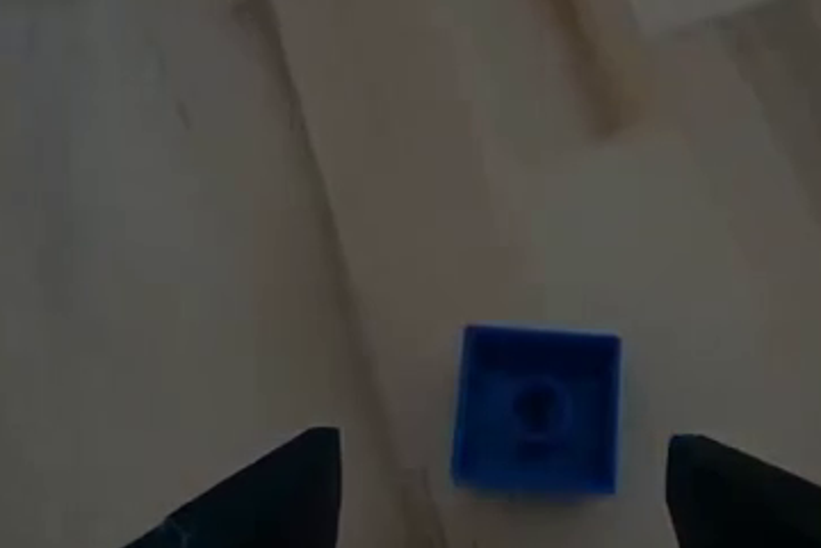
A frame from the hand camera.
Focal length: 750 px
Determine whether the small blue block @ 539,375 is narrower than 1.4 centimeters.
No.

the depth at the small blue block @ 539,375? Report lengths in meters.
0.156 meters.

